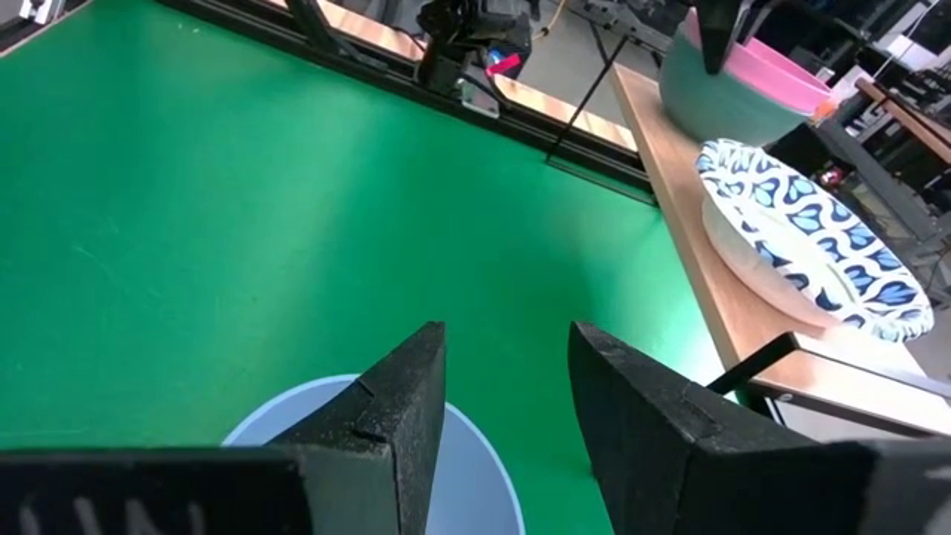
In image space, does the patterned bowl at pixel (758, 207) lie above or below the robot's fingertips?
In the photo, the patterned bowl at pixel (758, 207) is above the robot's fingertips.
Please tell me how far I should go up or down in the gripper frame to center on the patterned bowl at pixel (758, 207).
The TCP, moving up or down in gripper coordinates to center on the patterned bowl at pixel (758, 207), needs to go 37 millimetres down.
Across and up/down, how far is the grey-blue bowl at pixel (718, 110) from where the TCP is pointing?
Just 202 millimetres to the right and 36 millimetres up.
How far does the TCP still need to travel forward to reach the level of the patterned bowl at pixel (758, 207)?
Still 291 millimetres.
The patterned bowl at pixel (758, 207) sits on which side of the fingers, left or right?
From what I can see, right.
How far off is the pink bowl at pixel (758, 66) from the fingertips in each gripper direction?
Travel 217 millimetres to the right, 71 millimetres up and 323 millimetres forward.
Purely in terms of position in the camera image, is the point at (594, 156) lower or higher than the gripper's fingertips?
The point at (594, 156) is higher in the camera image.
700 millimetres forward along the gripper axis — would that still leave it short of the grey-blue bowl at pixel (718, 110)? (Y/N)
N
